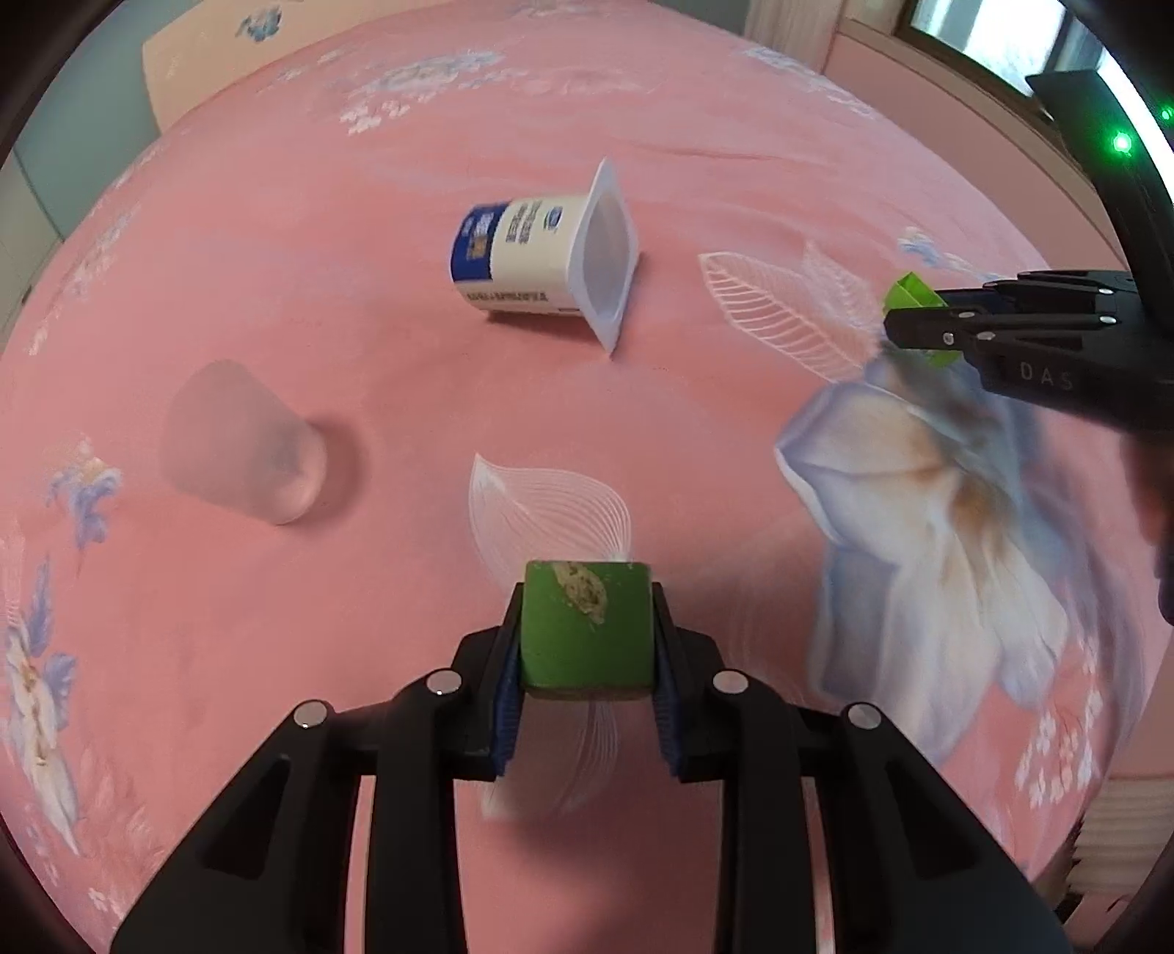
If the dark green cube at (588, 624) had been mistakenly moved to exactly where the brick at (910, 294) is, which way would it need to go back in the image, right or left?
left
Keeping the dark green cube at (588, 624) visible while masking the brick at (910, 294), from which side of the image should a card slide in: right or left?
right
Ranking the objects by how close they appear to the image's bottom edge, closest first, does the brick at (910, 294) rank above the dark green cube at (588, 624)?
no
